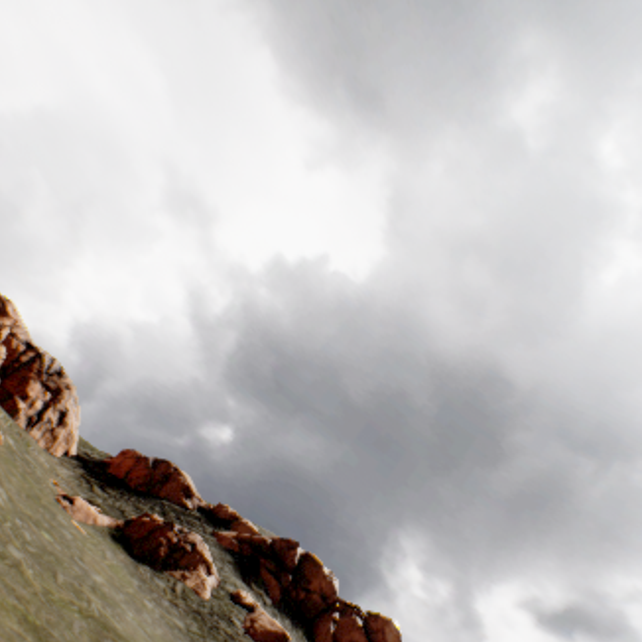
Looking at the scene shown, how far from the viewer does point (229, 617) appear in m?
32.1

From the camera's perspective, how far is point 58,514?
2915 cm

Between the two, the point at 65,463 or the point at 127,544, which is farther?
the point at 65,463

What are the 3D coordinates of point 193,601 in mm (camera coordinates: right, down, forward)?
(-6605, 14752, 31757)

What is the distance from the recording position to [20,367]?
42464 millimetres

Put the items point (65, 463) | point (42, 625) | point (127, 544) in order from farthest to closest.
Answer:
point (65, 463)
point (127, 544)
point (42, 625)

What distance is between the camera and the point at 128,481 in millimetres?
47729

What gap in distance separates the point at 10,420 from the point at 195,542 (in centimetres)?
1337

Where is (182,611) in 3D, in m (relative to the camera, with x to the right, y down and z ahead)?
(-6.82, 14.41, 29.96)

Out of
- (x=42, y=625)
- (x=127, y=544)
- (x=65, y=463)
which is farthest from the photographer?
(x=65, y=463)

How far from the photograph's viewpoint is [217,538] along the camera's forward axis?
42874 millimetres

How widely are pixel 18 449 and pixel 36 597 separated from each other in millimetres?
18689

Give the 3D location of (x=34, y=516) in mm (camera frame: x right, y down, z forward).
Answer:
(-11282, 7884, 24819)

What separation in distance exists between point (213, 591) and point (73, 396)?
19.1 m

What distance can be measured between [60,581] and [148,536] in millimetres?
15734

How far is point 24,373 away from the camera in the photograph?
42.4m

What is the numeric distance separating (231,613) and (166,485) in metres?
17.4

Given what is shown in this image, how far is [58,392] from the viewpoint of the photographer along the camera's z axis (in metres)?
44.5

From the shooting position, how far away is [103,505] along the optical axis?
39343 mm

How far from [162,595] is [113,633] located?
11386mm

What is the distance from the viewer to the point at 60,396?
44319mm

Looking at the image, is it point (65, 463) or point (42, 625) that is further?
point (65, 463)
